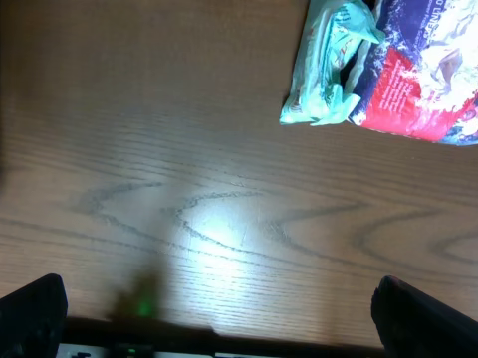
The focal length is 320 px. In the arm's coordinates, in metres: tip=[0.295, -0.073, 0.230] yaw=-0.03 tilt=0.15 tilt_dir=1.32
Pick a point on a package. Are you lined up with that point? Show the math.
Package: pixel (432, 80)
Spot straight below the gripper: (209, 139)
Offset right in the image ≈ 0.174 m
Offset up in the image ≈ 0.062 m
Image right, in the arm's axes = (cos(yaw), sin(yaw)) = (cos(-0.03), sin(-0.03)) = (1.000, -0.030)
Image up, in the arm's axes = (-sin(yaw), cos(yaw)) = (0.030, 1.000)
Move = offset right × image right + offset up × image up = 0.174 × (1.000, -0.030) + 0.062 × (0.030, 1.000) = (0.176, 0.057) m
New position = tip + move = (0.295, -0.073) + (0.176, 0.057) = (0.471, -0.016) m
Length of the move = √(0.176² + 0.057²) = 0.185 m
Lined up (within 0.02 m)? 0.185 ≥ 0.02, so no
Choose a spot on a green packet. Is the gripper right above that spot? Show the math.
Green packet: pixel (340, 25)
Spot straight below the gripper: (209, 139)
Offset right in the image ≈ 0.100 m
Offset up in the image ≈ 0.101 m
Image right, in the arm's axes = (cos(yaw), sin(yaw)) = (cos(-0.03), sin(-0.03)) = (1.000, -0.030)
Image up, in the arm's axes = (-sin(yaw), cos(yaw)) = (0.030, 1.000)
Move = offset right × image right + offset up × image up = 0.100 × (1.000, -0.030) + 0.101 × (0.030, 1.000) = (0.103, 0.098) m
New position = tip + move = (0.295, -0.073) + (0.103, 0.098) = (0.398, 0.025) m
Length of the move = √(0.103² + 0.098²) = 0.142 m
Lined up (within 0.02 m)? 0.142 ≥ 0.02, so no
